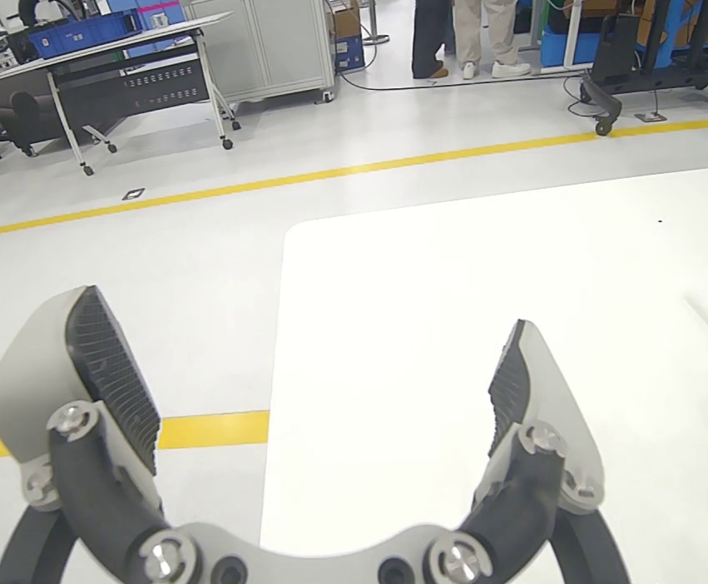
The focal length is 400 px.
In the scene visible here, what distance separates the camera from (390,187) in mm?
2061

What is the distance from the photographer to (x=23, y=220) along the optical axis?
2372 mm

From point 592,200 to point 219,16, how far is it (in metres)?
2.900

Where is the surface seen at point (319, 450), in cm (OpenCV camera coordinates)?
(-2.6, 12.0, 29.7)

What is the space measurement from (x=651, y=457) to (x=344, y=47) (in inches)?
165.43

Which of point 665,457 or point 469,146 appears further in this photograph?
point 469,146

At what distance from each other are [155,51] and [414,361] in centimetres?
305.9

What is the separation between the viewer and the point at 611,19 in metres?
2.090

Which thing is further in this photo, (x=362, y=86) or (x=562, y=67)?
(x=362, y=86)

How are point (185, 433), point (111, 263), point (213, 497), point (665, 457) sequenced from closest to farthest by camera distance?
point (665, 457)
point (213, 497)
point (185, 433)
point (111, 263)

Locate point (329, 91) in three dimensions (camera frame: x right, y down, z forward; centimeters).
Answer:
(-19.3, -161.8, 320.9)

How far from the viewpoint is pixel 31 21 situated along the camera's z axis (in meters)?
2.812

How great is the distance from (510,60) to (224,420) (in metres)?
3.226

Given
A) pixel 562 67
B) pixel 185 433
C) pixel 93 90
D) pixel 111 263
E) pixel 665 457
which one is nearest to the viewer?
pixel 665 457

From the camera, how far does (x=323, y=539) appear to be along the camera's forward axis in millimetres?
253

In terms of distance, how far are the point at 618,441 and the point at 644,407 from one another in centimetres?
3.7

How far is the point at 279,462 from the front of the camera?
292 mm

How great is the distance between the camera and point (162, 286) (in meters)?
1.685

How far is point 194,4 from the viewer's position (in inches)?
105.58

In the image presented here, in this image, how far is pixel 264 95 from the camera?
3139 mm

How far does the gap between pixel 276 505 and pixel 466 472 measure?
134mm

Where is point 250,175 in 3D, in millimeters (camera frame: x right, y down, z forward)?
(-623, -703, 2357)
